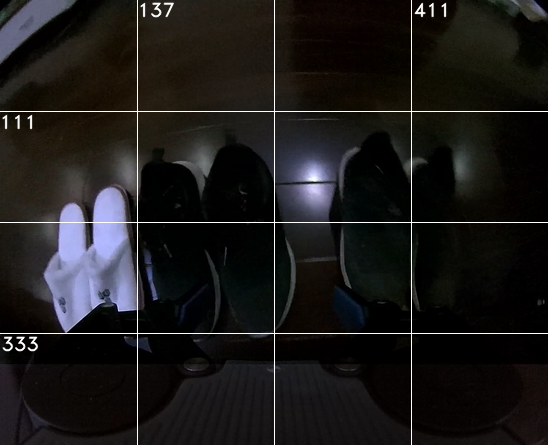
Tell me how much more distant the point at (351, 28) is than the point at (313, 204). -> Estimated 0.062m.
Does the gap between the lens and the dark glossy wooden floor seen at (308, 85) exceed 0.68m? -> no
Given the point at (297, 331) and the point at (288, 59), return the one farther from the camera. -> The point at (288, 59) is further away.
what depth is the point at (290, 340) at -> Looks like 0.364m.
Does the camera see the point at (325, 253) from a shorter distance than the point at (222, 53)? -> yes
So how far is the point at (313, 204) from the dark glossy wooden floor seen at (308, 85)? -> About 0.246m, straight-line.
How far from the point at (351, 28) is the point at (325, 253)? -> It's about 0.557m.
